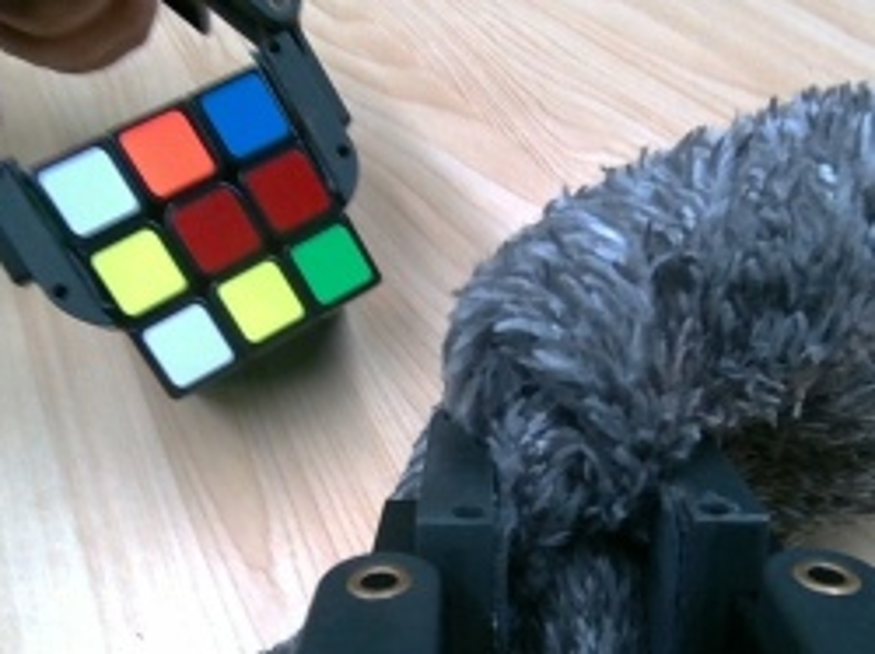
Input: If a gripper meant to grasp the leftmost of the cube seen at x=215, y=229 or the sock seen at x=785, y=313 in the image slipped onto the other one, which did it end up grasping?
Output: the sock
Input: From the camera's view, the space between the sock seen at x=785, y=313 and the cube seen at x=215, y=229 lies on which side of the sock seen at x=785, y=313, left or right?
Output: left
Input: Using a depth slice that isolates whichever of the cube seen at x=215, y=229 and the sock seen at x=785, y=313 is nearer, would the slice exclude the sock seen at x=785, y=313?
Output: no
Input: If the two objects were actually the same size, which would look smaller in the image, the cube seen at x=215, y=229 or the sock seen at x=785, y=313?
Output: the cube
